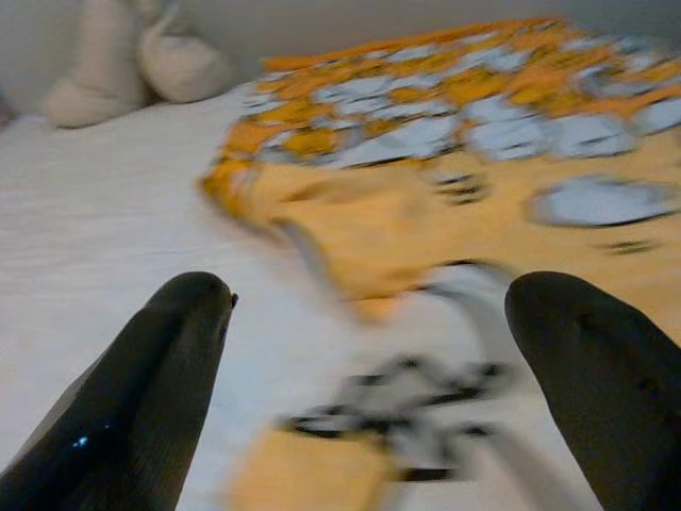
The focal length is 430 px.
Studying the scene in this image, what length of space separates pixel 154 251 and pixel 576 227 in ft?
1.329

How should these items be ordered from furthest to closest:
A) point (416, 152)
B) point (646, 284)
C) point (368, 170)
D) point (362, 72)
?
point (362, 72) > point (416, 152) > point (368, 170) > point (646, 284)

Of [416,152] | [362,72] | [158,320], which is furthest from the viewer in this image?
[362,72]

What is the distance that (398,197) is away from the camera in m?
0.391

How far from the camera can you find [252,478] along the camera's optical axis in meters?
0.228

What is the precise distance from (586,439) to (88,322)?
410mm

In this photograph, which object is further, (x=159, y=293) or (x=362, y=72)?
(x=362, y=72)

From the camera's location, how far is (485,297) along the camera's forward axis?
0.242 meters

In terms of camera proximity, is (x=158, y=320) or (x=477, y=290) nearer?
(x=158, y=320)

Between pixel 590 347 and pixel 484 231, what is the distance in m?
0.256

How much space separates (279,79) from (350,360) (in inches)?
36.34

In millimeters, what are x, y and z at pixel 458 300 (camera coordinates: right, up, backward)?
(68, -27, -246)

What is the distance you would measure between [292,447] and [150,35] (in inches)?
42.80

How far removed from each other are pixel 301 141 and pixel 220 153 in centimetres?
13.4

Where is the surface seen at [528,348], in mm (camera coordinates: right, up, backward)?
(42, -21, -97)

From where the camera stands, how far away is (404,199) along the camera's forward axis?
0.389 metres

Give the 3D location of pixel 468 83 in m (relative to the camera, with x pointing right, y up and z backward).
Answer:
(0.232, 0.302, -0.773)

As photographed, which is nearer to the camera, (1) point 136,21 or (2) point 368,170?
(2) point 368,170

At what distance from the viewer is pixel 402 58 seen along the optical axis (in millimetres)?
1003

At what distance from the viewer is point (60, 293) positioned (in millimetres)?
439

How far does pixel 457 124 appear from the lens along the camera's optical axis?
0.608 metres

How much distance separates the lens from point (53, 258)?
0.510m

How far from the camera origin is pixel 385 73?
36.21 inches
